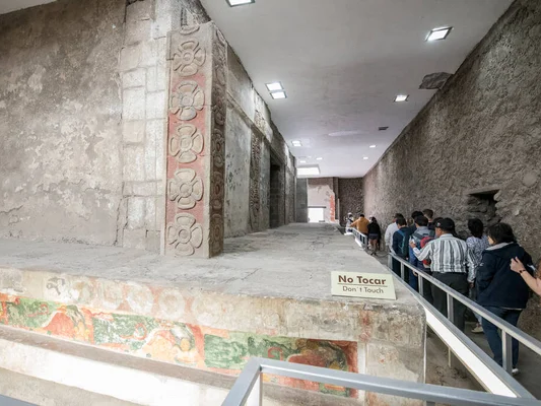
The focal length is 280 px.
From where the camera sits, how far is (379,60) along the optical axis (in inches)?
189

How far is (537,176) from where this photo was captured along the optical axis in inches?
126

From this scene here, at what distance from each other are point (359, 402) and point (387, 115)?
7.32 meters

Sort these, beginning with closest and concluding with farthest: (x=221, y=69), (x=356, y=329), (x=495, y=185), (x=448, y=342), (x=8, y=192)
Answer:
1. (x=356, y=329)
2. (x=448, y=342)
3. (x=221, y=69)
4. (x=8, y=192)
5. (x=495, y=185)

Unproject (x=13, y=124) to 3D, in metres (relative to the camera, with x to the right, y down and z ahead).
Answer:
(-3.14, -0.96, 3.30)

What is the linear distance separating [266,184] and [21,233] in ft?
15.7

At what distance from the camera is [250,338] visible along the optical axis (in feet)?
4.86

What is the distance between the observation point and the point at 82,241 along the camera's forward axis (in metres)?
2.91

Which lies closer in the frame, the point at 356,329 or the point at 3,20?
the point at 356,329

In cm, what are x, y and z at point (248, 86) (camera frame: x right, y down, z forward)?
(-43, -222, 532)

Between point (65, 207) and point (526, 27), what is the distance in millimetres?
5632

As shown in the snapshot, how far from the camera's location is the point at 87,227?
9.56 ft

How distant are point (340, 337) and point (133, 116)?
277 centimetres

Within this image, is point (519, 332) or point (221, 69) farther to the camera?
point (221, 69)

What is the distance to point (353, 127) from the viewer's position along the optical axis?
8.35 m

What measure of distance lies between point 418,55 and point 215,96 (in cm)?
402

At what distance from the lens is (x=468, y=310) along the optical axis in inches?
154

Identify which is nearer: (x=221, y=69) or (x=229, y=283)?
(x=229, y=283)

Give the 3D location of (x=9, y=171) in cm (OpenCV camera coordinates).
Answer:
(-315, -38, 325)

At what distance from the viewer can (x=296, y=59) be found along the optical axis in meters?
4.78

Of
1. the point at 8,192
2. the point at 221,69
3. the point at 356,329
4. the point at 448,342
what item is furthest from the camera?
the point at 8,192

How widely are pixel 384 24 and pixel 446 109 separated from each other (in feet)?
8.59

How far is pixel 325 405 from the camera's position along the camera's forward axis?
1.33 metres
